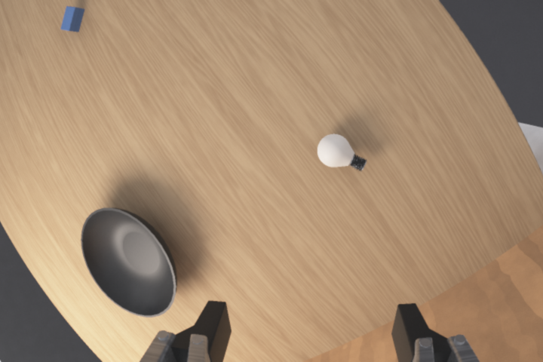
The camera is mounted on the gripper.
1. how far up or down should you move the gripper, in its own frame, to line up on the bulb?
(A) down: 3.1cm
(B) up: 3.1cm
B
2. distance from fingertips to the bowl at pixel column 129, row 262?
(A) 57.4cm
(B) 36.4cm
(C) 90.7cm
B
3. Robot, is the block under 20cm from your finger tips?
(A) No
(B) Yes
A
